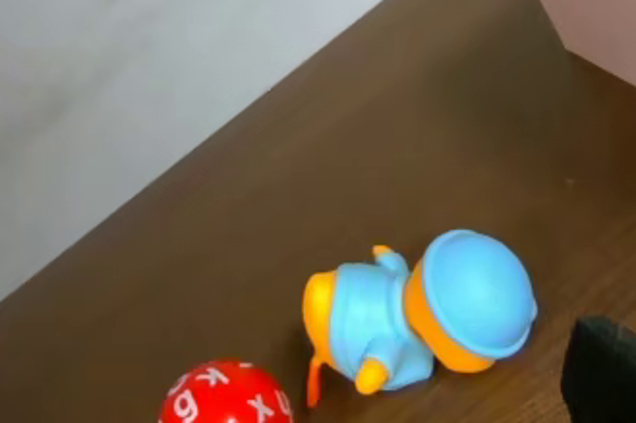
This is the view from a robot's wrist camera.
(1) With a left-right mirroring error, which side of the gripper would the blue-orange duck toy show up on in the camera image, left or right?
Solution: left
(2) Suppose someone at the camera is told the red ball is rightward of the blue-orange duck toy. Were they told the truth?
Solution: no
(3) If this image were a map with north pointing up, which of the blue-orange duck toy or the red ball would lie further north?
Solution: the blue-orange duck toy
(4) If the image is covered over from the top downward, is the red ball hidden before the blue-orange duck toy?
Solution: no
